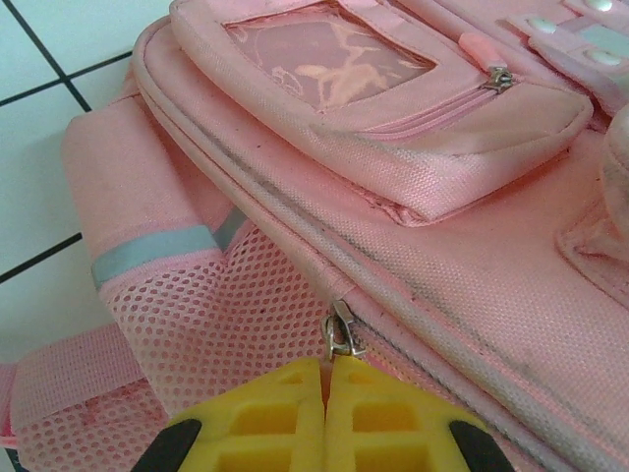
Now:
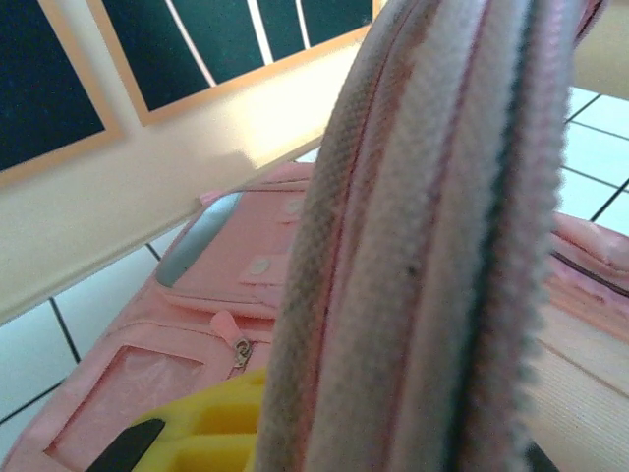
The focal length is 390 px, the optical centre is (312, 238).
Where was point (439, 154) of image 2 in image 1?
moved
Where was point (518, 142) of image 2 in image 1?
moved
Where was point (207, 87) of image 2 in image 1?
out of view
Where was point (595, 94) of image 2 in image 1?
out of view
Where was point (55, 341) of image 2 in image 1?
out of view
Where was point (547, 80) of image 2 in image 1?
moved
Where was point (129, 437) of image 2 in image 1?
on the gripper
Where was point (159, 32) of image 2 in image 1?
out of view
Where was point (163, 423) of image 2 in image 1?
on the gripper
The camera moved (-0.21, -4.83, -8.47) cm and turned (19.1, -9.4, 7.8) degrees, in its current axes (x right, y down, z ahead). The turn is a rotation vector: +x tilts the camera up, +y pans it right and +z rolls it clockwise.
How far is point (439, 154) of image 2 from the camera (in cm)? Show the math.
In image 1: it moved, so can't triangulate
Estimated depth ≈ 5.2 cm
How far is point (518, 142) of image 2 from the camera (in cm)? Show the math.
In image 1: it moved, so can't triangulate
Estimated depth ≈ 5.0 cm
